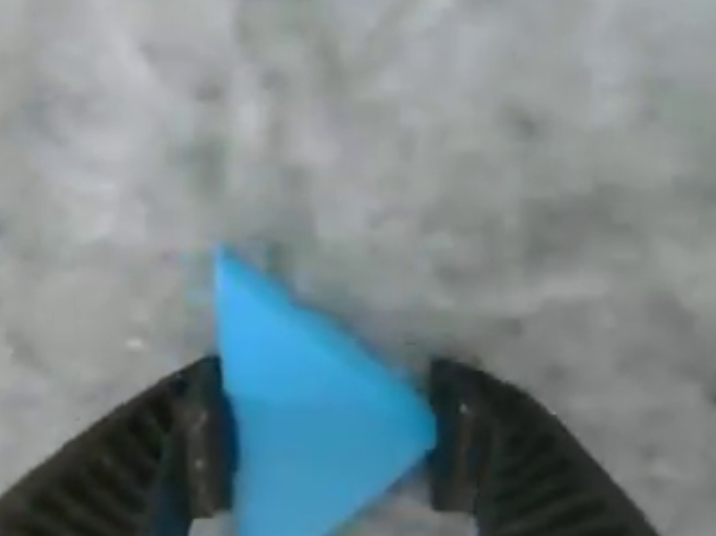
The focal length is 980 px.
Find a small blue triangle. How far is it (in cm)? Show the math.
Pixel: (291, 374)
Edges: (234, 419), (427, 402)
Apparent size = sqrt((427 - 234)^2 + (419 - 402)^2) = 194 px
Real size ≈ 2.4 cm
Distance = focal length * real size / apparent size = 980 * 2.4 / 194 = 12.1 cm
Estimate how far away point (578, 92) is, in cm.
10.7
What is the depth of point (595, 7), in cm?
10.3
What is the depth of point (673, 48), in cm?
10.5
